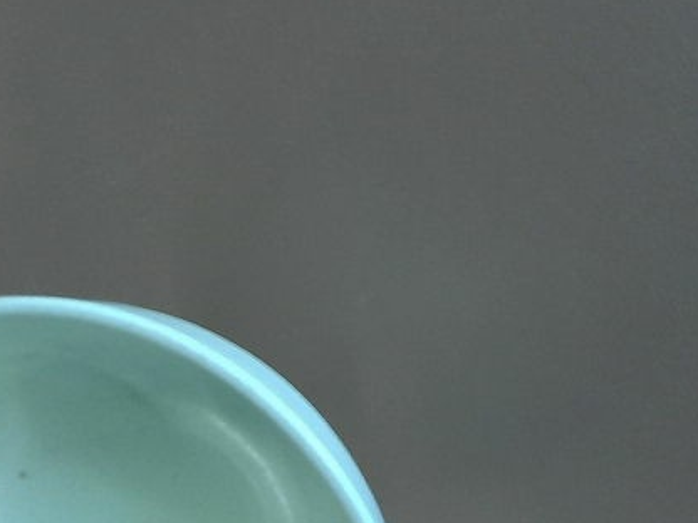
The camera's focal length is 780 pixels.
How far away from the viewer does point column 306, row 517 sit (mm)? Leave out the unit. 189
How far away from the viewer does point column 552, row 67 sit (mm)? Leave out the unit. 182
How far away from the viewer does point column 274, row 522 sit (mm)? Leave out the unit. 190
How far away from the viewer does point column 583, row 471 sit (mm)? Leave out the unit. 196
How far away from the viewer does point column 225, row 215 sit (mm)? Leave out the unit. 211
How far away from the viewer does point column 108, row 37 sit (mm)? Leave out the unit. 211
